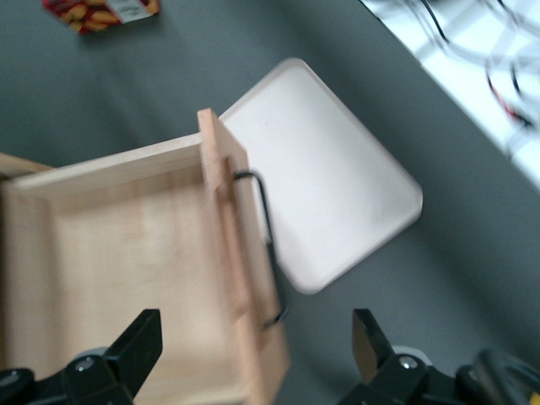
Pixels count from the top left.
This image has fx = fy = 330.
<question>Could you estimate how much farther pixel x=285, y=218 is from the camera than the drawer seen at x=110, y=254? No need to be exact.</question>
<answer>Approx. 214 millimeters</answer>
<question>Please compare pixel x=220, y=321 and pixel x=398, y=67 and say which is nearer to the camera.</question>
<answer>Pixel x=220, y=321</answer>
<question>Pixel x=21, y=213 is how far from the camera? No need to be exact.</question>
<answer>Approx. 394 millimeters</answer>
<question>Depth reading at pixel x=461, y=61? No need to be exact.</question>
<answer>Approx. 573 millimeters</answer>
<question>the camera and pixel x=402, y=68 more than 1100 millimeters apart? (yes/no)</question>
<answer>No</answer>
